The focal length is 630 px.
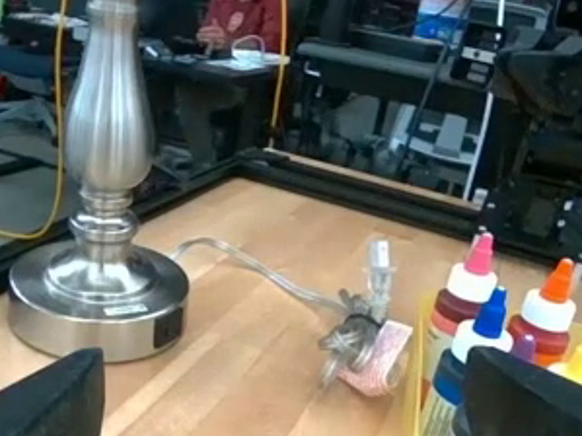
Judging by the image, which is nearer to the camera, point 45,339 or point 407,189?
point 45,339

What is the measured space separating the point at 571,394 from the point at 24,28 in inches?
80.08

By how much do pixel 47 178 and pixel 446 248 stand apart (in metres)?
2.35

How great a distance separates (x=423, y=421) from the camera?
0.32 metres

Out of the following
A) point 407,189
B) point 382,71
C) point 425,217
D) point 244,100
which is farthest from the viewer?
point 244,100

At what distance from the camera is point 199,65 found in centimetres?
150.7

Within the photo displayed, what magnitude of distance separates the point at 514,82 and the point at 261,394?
0.32 meters

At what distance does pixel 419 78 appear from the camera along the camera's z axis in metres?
1.10

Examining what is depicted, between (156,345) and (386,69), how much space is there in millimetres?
817

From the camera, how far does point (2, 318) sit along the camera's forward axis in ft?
1.36

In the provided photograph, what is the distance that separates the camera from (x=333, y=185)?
2.679 ft

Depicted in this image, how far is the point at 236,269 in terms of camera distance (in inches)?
22.06

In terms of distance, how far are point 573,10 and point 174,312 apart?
16.52 inches

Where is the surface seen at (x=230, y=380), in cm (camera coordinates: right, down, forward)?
(-4.0, 10.5, 39.9)

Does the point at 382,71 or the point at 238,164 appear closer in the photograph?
the point at 238,164

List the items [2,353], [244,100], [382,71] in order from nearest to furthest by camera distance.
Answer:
[2,353]
[382,71]
[244,100]

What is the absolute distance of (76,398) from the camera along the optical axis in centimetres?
8.7

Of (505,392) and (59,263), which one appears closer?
(505,392)

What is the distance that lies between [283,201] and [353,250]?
140 millimetres

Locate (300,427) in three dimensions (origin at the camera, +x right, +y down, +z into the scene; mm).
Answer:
(5, 125, 368)

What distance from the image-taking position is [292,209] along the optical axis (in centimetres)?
75.1

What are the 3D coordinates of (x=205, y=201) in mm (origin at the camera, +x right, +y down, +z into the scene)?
(-99, -18, 716)

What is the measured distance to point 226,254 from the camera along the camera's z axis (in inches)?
23.17
